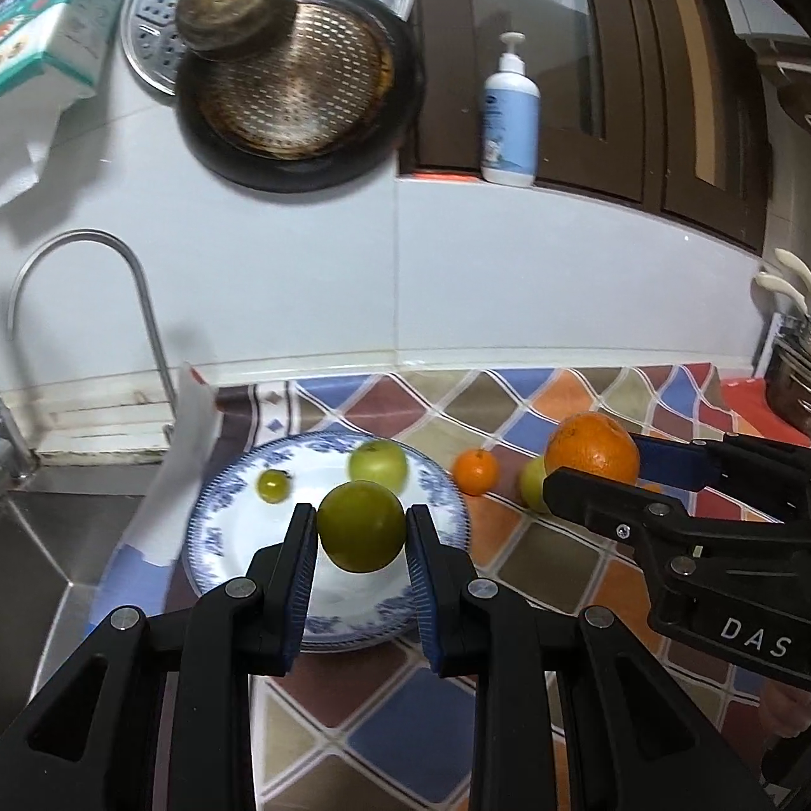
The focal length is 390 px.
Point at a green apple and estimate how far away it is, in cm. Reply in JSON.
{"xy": [378, 464], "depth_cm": 30.0}
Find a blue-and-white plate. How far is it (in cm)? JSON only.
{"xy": [218, 532], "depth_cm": 28.5}
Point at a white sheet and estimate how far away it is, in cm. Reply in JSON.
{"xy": [180, 475], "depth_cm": 31.9}
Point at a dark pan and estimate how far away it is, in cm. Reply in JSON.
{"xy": [294, 92], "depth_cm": 23.7}
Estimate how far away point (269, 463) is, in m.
0.353
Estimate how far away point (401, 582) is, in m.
0.248
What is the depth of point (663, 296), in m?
0.401
